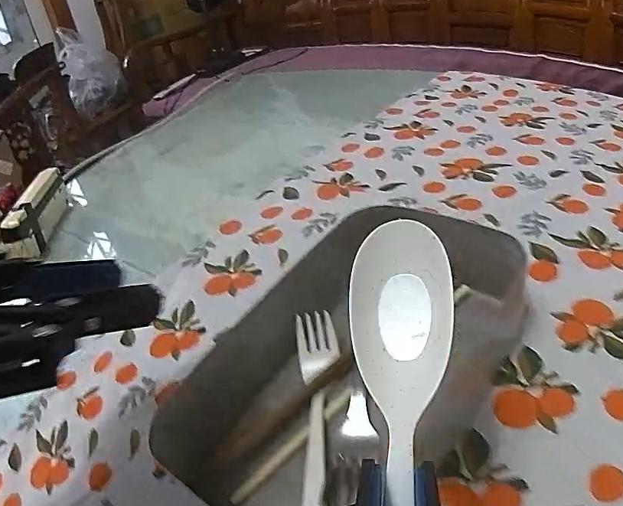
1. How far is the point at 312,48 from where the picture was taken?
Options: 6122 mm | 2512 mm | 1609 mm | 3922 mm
1609 mm
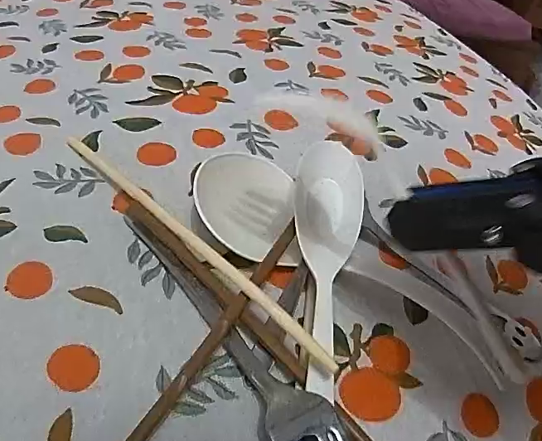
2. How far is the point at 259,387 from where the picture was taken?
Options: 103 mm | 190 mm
190 mm
